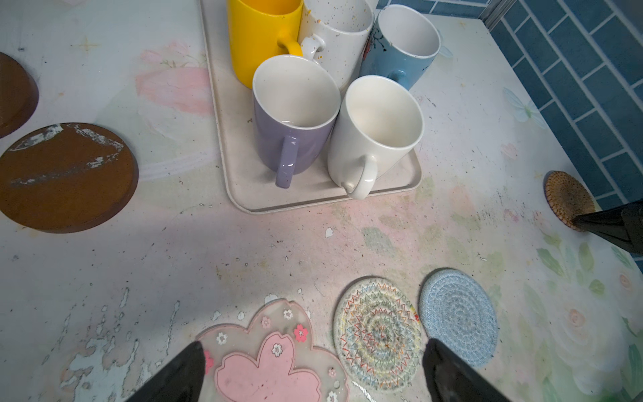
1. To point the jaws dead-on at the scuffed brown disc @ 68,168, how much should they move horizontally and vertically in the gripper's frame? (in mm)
Left by 237 millimeters, up by 31 millimeters.
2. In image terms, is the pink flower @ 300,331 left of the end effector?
Yep.
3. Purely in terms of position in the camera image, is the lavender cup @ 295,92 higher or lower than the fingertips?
Higher.
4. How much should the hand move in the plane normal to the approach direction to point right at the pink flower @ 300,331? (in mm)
Left by 11 millimeters, down by 112 millimeters.
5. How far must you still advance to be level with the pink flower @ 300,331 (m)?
0.097 meters.
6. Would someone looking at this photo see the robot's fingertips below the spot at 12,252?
Yep.
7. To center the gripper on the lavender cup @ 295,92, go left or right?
Left.
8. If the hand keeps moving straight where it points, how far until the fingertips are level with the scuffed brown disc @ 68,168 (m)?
0.160 meters.
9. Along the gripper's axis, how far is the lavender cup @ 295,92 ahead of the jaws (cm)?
22.7 centimeters.
